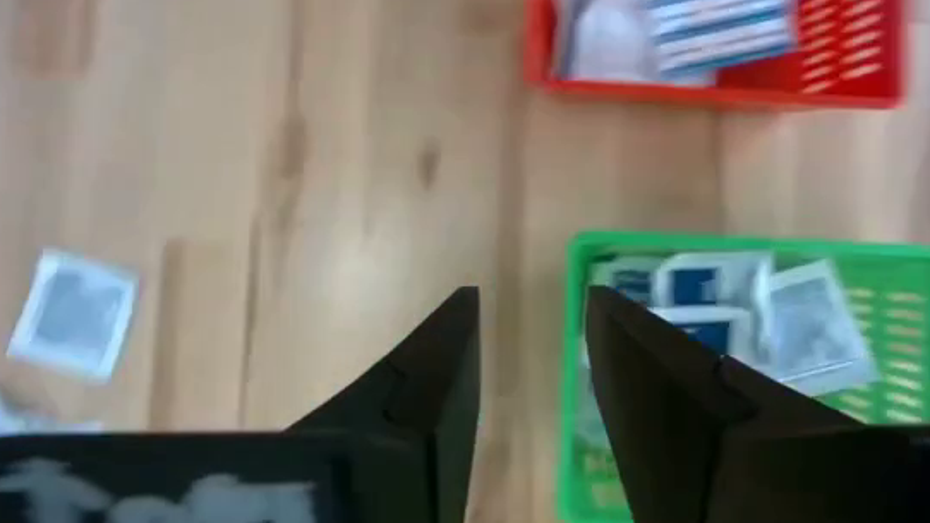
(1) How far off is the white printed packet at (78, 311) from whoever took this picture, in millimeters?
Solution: Approx. 266 millimeters.
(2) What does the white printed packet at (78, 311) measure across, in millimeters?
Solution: Approx. 50 millimeters.
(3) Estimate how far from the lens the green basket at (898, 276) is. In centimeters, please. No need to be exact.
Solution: Approx. 23 centimeters.
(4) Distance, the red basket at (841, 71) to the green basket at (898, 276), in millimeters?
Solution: Approx. 93 millimeters.
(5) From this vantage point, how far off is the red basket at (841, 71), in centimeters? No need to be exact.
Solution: Approx. 25 centimeters.
